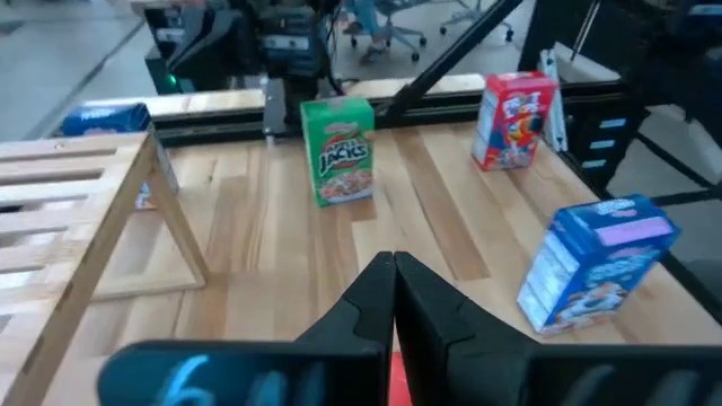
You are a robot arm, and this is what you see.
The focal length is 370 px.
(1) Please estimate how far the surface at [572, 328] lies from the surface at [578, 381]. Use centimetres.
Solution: Roughly 35 cm
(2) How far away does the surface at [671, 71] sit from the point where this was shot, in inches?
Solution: Roughly 24 in
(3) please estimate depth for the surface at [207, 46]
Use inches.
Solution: Roughly 12 in
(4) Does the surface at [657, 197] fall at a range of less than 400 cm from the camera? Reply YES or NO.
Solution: YES
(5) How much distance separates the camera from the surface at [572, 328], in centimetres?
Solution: Roughly 33 cm
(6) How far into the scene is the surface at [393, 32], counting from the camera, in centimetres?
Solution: Roughly 334 cm
